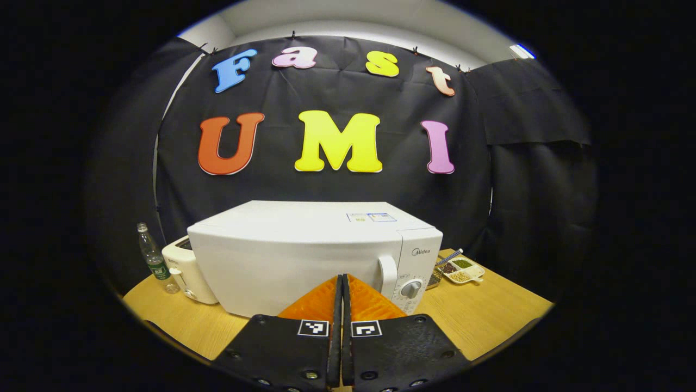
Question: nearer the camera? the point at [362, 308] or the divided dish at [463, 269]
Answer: point at [362, 308]

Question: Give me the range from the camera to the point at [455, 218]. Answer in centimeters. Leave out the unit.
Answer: 71.7

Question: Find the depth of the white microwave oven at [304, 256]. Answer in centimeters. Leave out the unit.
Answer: 19.9

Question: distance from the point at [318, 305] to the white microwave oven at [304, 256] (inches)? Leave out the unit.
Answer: 4.3

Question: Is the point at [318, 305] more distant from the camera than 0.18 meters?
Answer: no

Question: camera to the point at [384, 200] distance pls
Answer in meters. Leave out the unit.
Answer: 0.659

